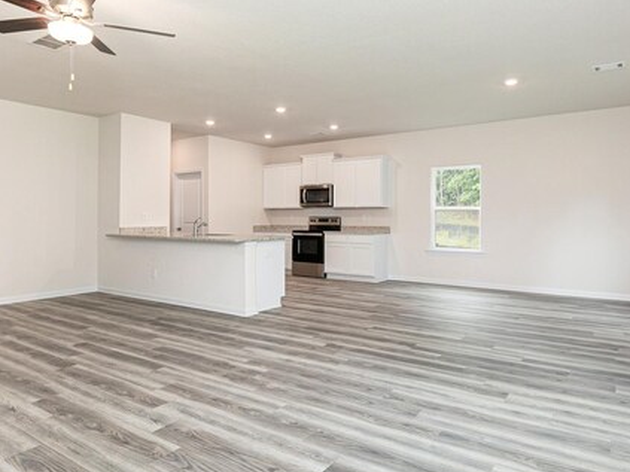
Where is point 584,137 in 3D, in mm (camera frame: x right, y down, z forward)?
(3878, -1422, 6349)

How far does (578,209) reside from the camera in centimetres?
645

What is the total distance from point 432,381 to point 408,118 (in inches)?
182

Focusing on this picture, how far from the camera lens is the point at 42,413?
2791mm

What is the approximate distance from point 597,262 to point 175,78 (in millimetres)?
6105

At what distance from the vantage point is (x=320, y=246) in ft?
28.0

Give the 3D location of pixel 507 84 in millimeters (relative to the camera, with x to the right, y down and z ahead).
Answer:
(2195, -1740, 5018)

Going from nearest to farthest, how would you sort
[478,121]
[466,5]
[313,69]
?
[466,5]
[313,69]
[478,121]

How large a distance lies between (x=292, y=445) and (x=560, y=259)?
568cm

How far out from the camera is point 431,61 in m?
4.33

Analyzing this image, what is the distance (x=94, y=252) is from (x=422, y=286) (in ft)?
17.2

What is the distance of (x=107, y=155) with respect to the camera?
6.86 metres

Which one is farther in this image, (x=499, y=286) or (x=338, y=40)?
(x=499, y=286)

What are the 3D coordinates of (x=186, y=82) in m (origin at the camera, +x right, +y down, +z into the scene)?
(-1.45, -1.75, 5.06)

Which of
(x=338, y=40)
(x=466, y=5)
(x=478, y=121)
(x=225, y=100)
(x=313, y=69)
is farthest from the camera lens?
(x=478, y=121)

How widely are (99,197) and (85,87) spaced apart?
2.24m

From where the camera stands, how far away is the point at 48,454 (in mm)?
2320

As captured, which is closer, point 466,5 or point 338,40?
point 466,5

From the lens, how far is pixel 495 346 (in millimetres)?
4125

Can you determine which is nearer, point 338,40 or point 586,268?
point 338,40

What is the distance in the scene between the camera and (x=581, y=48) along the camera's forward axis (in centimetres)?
394

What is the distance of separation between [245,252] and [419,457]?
11.5ft

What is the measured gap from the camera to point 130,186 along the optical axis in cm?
679
